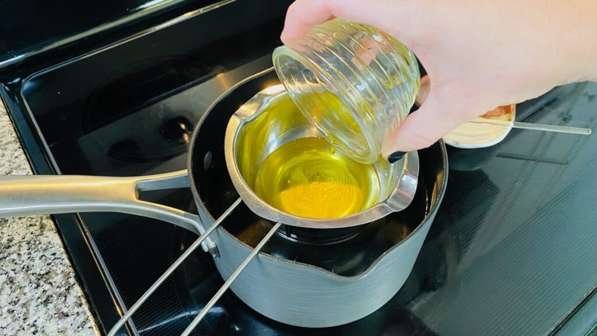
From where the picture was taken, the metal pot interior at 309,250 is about 398 millimeters away.
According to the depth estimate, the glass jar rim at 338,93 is 354 millimeters from the camera.
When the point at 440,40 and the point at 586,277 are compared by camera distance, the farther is the point at 586,277.
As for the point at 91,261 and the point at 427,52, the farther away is the point at 91,261.
